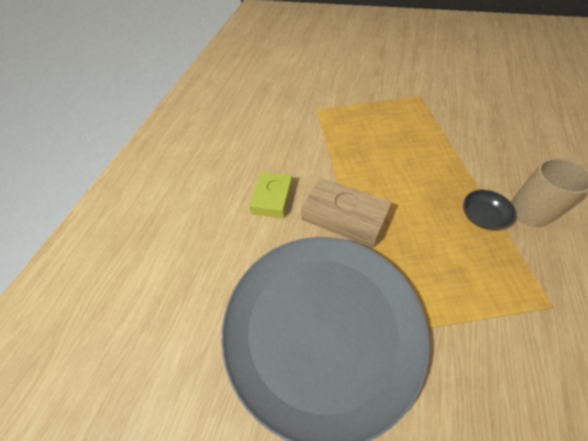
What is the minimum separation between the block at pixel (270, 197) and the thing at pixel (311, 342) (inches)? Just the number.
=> 2.0
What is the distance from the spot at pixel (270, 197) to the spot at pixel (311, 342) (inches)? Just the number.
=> 8.0
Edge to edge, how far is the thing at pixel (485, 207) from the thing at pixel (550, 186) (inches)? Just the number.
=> 0.2
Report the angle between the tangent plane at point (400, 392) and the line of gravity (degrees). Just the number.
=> 61
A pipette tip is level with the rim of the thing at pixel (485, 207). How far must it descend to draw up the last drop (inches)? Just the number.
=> 0.5
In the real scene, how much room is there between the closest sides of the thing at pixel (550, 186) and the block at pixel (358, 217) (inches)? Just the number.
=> 6.6
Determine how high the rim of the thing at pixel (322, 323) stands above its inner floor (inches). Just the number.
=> 0.6
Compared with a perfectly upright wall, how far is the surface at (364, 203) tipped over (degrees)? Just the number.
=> 90
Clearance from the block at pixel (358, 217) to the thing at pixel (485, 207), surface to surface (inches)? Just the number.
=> 3.9
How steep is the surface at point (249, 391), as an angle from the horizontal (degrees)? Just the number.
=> 30
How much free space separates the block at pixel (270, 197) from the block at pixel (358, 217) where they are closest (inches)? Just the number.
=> 1.0
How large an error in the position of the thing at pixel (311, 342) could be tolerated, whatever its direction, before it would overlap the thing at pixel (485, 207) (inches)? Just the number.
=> 5.2
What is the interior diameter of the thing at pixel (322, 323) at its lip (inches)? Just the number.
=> 8.7
